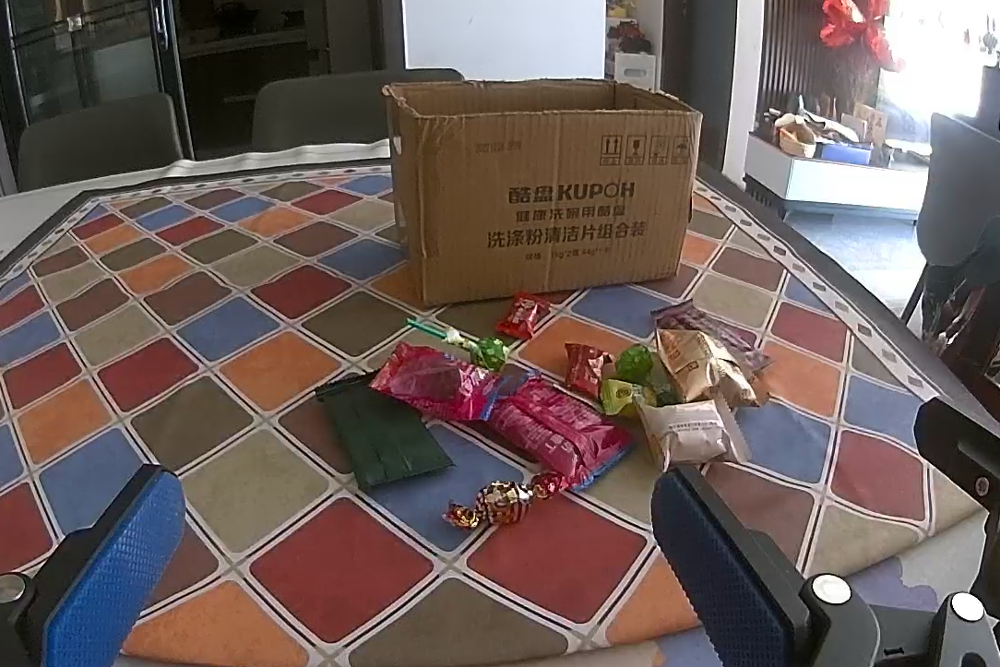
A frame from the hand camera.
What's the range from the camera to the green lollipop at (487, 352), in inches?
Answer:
about 14.1 in
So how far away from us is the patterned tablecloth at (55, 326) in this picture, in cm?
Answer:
about 44.9 cm
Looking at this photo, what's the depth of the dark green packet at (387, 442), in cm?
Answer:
about 30.9 cm
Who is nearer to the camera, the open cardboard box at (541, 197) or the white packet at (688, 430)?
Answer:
the white packet
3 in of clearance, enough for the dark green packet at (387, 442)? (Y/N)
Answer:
Y
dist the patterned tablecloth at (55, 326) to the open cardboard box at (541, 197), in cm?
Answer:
about 43.7 cm
